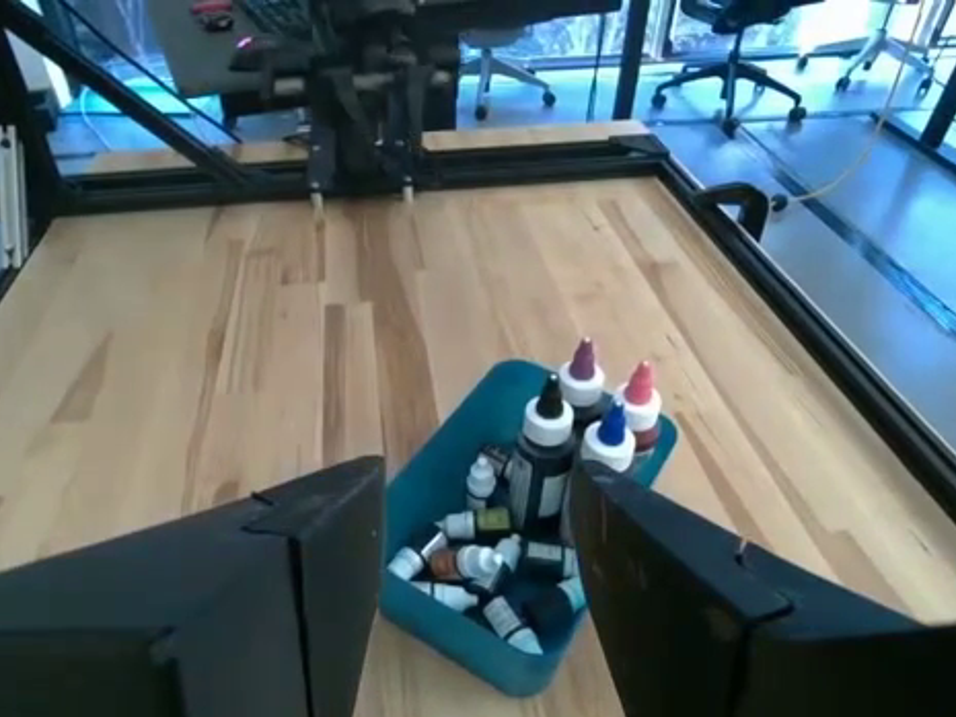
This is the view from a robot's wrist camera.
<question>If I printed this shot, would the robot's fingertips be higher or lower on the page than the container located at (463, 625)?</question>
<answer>Higher</answer>
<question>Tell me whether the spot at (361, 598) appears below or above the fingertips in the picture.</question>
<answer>Below</answer>
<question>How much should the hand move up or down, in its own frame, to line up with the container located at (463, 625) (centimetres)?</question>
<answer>Down by 17.4 centimetres</answer>
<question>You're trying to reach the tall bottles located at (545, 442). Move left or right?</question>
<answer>Right</answer>
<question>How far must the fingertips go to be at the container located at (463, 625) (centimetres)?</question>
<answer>Approximately 23.9 centimetres</answer>
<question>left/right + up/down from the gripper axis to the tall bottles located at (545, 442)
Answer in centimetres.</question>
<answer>Right by 5.6 centimetres / down by 11.3 centimetres</answer>
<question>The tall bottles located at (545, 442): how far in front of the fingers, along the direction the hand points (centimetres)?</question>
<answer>Approximately 23.9 centimetres</answer>
